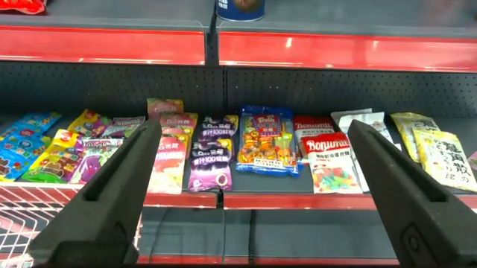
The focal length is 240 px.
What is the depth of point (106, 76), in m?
0.687
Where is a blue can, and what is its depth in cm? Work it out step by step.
Location: (237, 10)
Endpoints: (217, 10), (264, 10)
Apparent span = 264 - 217 = 47 px
Actual span ≈ 6.1 cm
Depth = focal length · actual span / apparent span = 240 · 6.1 / 47 = 31.1 cm
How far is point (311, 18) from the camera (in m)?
0.318
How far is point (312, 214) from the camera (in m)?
0.978
